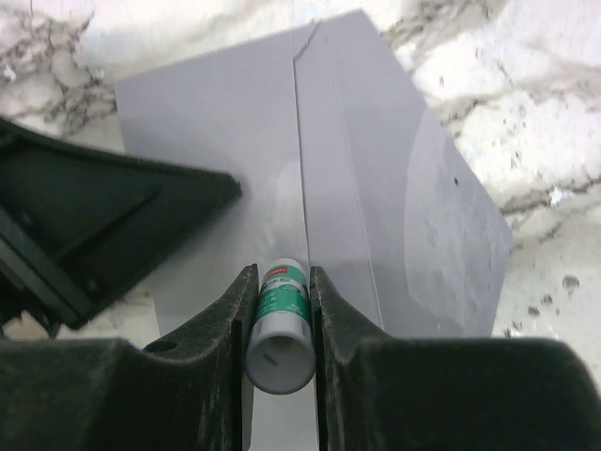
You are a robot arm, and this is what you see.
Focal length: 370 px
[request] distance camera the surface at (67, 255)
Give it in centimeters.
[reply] 12.8
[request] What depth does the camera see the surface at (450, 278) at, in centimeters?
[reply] 16.4
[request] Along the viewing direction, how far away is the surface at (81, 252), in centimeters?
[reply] 13.2
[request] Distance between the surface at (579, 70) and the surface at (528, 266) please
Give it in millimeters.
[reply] 85
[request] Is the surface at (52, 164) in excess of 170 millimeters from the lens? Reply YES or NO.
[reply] NO.
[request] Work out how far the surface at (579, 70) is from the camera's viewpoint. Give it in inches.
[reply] 6.0
